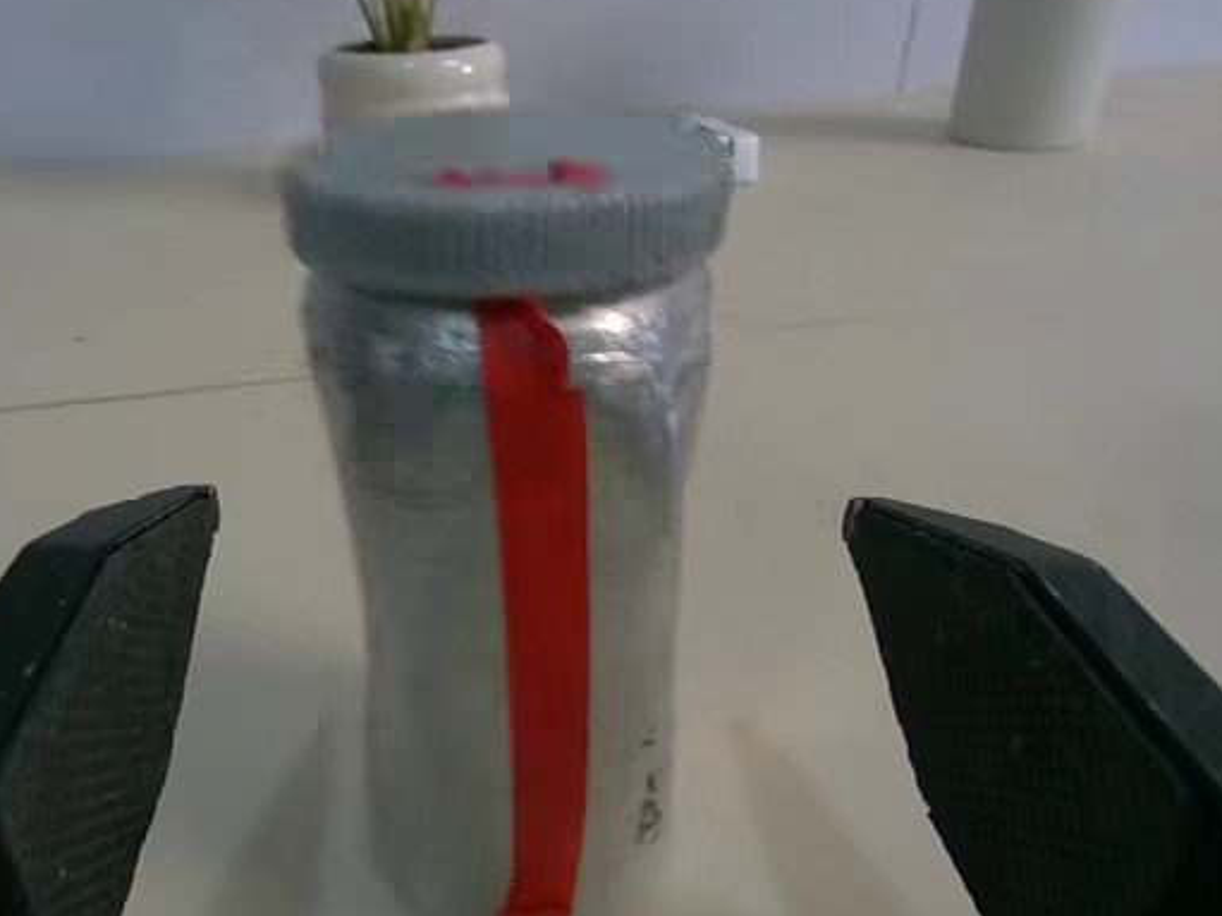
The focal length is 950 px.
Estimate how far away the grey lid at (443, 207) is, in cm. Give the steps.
Physical size ≈ 4.2 cm
Edges: (288, 210), (725, 202)
Apparent size = √((725 − 288)² + (210 − 202)²) = 437 px
Depth = focal length × physical size ÷ apparent size = 950 × 4.2 ÷ 437 = 9.1 cm
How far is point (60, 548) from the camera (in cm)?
7.7
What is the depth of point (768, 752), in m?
0.15
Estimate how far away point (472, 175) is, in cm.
9.1
